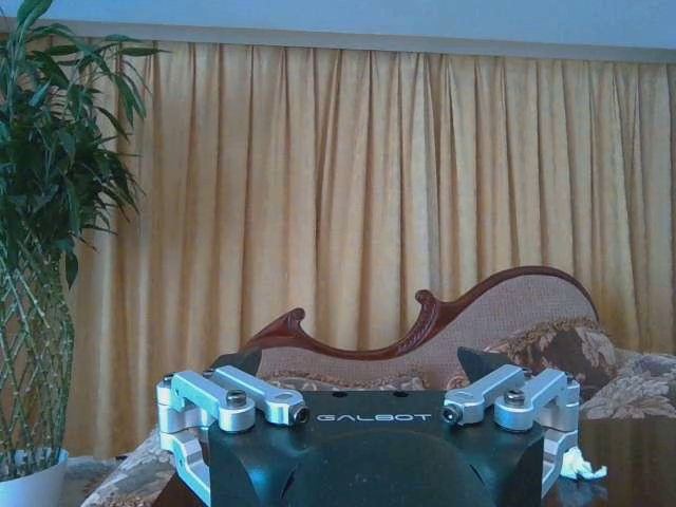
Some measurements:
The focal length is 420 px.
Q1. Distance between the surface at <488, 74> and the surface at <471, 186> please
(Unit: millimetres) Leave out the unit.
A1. 708

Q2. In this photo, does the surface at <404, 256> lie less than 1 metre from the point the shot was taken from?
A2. No

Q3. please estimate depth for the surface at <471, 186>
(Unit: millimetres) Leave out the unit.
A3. 2439

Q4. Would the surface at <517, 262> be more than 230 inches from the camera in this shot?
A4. No

